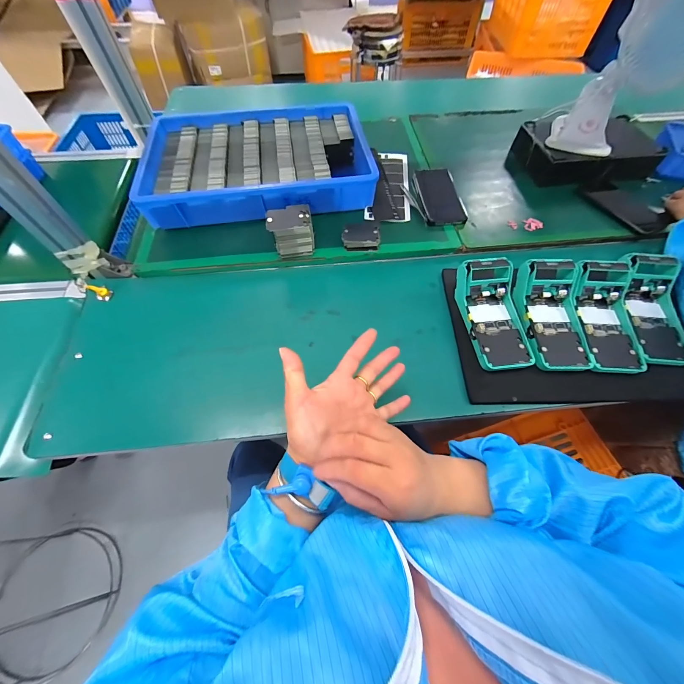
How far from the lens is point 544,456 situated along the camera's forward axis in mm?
308

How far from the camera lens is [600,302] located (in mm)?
470

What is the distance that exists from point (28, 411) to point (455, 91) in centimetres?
231.4

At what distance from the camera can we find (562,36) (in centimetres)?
154.5

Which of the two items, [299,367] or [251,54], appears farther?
[251,54]

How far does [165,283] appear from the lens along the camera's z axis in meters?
0.53

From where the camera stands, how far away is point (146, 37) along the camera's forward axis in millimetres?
1681

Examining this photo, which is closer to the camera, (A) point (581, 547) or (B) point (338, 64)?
(A) point (581, 547)

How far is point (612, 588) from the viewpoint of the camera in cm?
18.7

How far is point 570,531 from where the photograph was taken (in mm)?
255

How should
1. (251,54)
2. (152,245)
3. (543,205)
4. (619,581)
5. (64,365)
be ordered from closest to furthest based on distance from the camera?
(619,581) → (64,365) → (152,245) → (543,205) → (251,54)

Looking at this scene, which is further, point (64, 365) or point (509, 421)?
point (509, 421)

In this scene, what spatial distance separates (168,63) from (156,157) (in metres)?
1.87

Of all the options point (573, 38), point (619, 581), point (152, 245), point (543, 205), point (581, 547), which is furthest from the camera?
point (573, 38)

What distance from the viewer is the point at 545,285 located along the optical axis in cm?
46.3

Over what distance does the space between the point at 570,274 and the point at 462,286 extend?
0.524 ft

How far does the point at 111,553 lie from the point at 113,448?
2.557 ft

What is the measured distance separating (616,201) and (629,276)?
228 millimetres

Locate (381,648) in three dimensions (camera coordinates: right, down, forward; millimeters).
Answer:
(24, 185, 180)

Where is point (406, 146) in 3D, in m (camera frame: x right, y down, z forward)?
(0.157, -0.476, 0.724)

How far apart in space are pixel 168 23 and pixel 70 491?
8.160 feet

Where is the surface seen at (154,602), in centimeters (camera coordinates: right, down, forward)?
(-16.1, 22.4, 25.5)

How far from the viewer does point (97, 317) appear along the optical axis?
0.49m
